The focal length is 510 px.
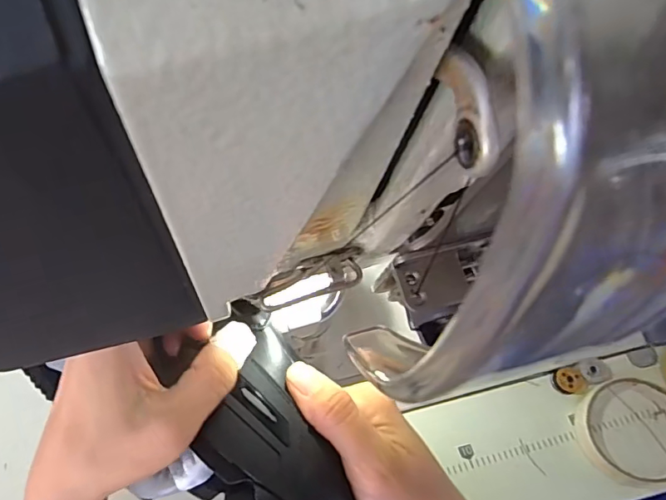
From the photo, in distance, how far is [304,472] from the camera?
22.3 cm

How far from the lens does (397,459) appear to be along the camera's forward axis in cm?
22.8

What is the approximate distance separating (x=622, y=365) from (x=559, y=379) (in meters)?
0.06

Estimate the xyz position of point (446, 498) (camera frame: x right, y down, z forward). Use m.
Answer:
(0.051, 0.118, 0.237)

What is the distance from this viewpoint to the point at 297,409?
0.24 m

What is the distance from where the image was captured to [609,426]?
1.490 feet

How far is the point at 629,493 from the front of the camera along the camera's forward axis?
1.429 ft

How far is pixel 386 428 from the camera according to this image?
0.794 ft

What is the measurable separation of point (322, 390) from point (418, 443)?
0.06 m

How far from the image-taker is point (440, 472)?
0.25 m

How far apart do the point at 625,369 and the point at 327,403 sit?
1.151ft

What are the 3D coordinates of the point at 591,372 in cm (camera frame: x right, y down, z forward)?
(21.5, 11.0, 46.8)

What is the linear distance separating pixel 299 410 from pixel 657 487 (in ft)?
1.13

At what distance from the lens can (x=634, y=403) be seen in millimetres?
463

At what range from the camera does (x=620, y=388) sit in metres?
0.47

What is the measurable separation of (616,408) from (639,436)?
0.086 feet

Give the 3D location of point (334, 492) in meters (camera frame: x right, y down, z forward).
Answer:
(-0.001, 0.112, 0.225)
